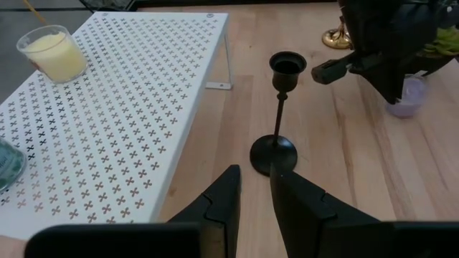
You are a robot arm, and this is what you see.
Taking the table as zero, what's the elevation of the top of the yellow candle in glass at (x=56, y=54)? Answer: 18 cm
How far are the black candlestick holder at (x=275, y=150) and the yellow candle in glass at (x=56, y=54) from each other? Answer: 29 cm
